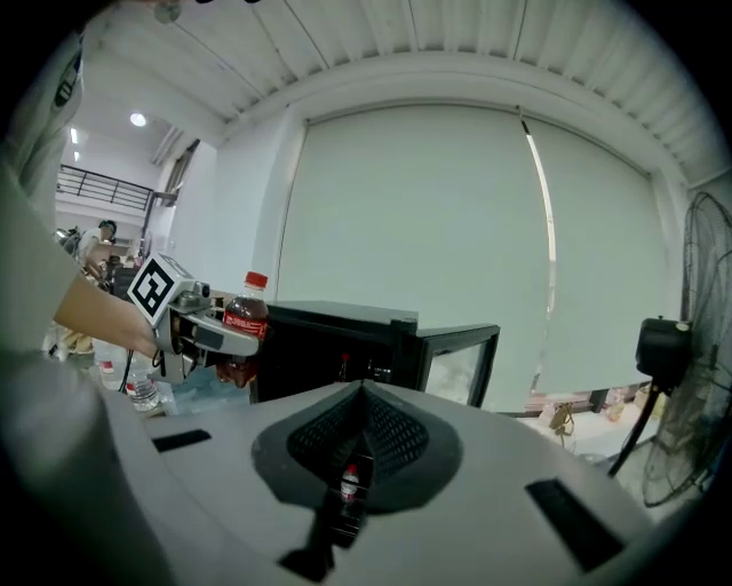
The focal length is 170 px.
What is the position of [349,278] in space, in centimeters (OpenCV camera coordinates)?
(-10.0, -8.3, 96.0)

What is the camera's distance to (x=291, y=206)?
3.561 feet

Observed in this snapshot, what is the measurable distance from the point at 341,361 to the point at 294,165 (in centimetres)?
139.0

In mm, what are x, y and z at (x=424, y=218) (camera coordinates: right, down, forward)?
(302, -395, 838)

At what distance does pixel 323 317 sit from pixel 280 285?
3.207 feet

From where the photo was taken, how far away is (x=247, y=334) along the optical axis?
18.7 cm

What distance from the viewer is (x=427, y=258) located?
2.757 ft

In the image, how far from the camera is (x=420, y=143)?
83.1 cm

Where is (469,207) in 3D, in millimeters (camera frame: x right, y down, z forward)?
(533, -447, 771)

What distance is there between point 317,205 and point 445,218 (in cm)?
77.8

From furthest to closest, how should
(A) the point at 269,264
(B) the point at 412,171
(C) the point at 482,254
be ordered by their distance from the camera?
(A) the point at 269,264
(B) the point at 412,171
(C) the point at 482,254

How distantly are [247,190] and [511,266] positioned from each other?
167.2 cm

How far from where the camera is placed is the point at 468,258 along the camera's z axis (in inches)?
30.78

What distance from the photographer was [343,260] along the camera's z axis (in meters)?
0.969

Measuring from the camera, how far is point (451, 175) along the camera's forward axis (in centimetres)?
79.0

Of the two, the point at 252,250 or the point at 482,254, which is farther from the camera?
the point at 252,250

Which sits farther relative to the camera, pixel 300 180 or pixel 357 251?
pixel 300 180

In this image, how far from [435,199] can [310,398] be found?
100.5 centimetres

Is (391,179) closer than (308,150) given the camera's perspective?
Yes

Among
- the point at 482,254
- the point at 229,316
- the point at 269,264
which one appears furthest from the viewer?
the point at 269,264

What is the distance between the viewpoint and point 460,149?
0.766 meters

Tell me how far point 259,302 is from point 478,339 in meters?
0.386

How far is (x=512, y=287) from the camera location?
71.7cm
